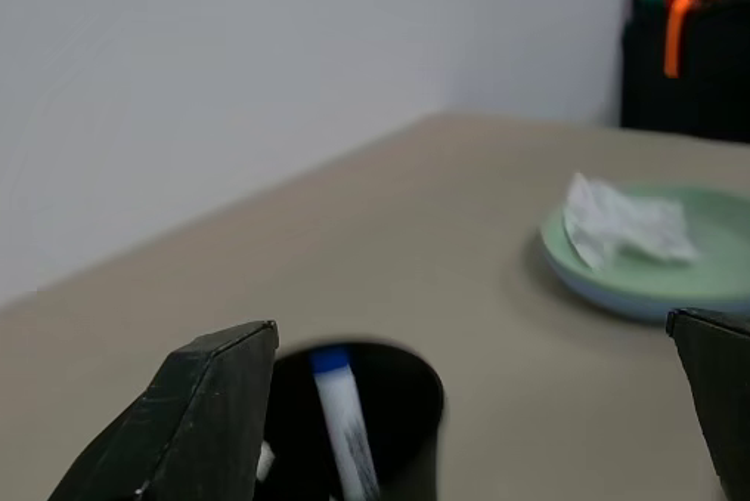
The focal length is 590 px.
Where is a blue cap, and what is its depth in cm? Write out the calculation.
Position in the image: (329, 359)
Edges: (312, 364), (347, 355)
Apparent size = sqrt((347 - 312)^2 + (364 - 355)^2) = 36 px
Physical size ≈ 1.3 cm
Depth = focal length * physical size / apparent size = 590 * 1.3 / 36 = 21.3 cm
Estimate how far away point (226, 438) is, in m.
0.079
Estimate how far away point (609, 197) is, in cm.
47.8
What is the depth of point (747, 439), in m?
0.081
